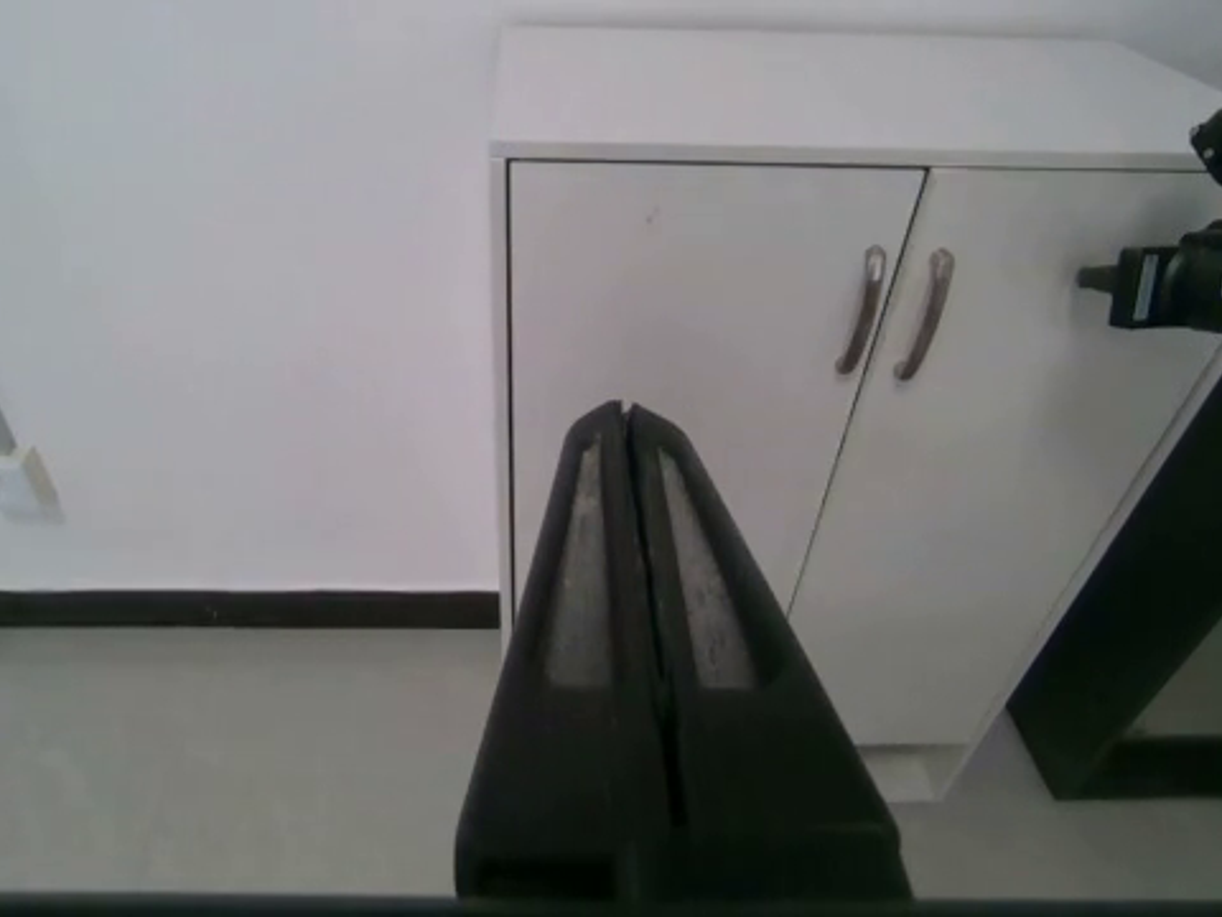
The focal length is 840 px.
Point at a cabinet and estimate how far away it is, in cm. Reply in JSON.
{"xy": [714, 383], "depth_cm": 51.0}
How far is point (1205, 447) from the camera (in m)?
0.671
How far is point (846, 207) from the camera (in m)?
0.442
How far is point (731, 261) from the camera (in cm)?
45.7
